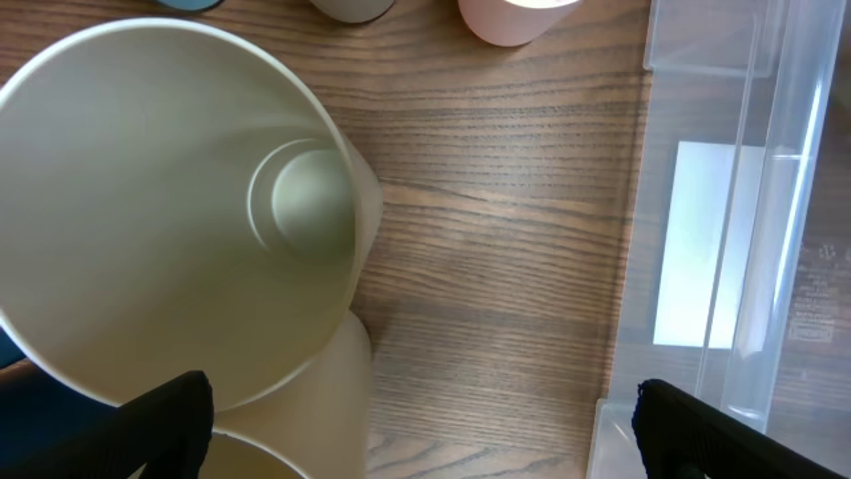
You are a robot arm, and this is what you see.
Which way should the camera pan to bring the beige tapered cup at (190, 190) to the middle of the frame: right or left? Left.
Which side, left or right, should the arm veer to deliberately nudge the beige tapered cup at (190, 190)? Left.
